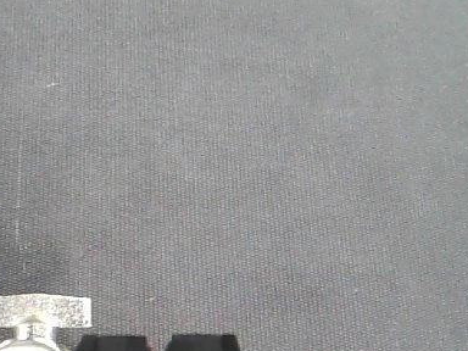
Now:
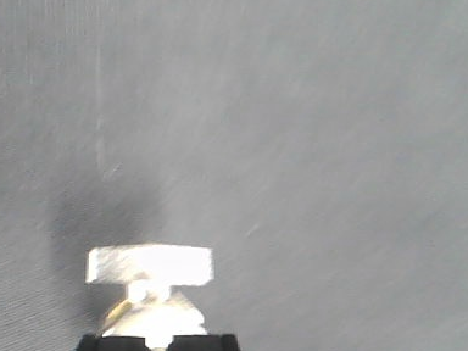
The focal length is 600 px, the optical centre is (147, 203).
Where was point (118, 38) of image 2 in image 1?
[39, 135]
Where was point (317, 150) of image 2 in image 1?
[212, 225]
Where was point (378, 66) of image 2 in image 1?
[261, 156]
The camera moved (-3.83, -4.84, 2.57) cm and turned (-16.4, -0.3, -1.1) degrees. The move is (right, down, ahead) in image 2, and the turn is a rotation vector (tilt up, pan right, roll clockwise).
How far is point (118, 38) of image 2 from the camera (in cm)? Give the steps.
Match in image 1: (39, 135)
Lens distortion: small
Corrected for the turn = (39, 135) rotated by (16.4, 0.3, 1.1) degrees = (37, -52)
Shift in y = -52 − 38 = -90 px
Pixels from centre = -52 − 203 = -255 px
Depth = (focal length × move down − pixels from centre × move ahead) ÷ shift = (600 × (-4.84) − (-255) × 2.57) ÷ (-90) = (-2904 − (-655.35)) ÷ (-90) = -2248.65 ÷ (-90) = 25.0 cm
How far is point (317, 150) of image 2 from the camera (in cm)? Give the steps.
Match in image 1: (212, 225)
Lens distortion: small
Corrected for the turn = (212, 225) rotated by (16.4, 0.3, 1.1) degrees = (219, 51)
Shift in y = 51 − 150 = -99 px
Pixels from centre = 51 − 203 = -152 px
Depth = (focal length × move down − pixels from centre × move ahead) ÷ shift = (600 × (-4.84) − (-152) × 2.57) ÷ (-99) = (-2904 − (-390.64)) ÷ (-99) = -2513.36 ÷ (-99) = 25.4 cm
